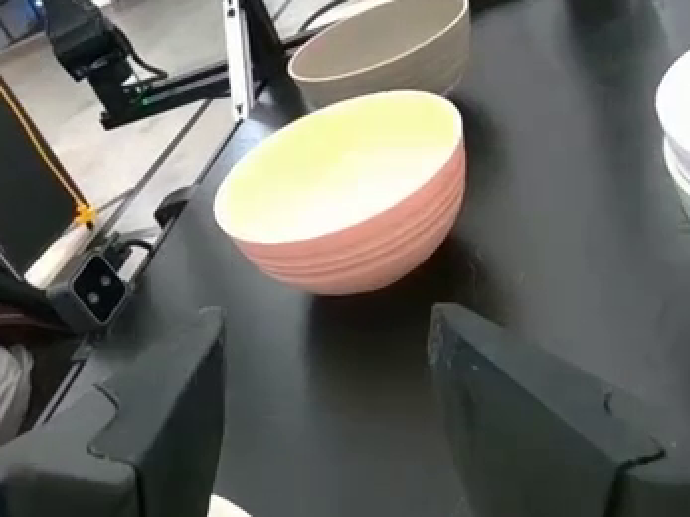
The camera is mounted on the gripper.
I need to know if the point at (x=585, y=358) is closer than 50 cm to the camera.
yep
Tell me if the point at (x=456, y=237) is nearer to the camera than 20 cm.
nope
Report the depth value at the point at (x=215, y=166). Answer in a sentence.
From the lens, the point at (x=215, y=166) is about 61.0 cm away.
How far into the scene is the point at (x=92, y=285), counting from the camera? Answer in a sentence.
From the lens, the point at (x=92, y=285) is about 44.1 cm away.
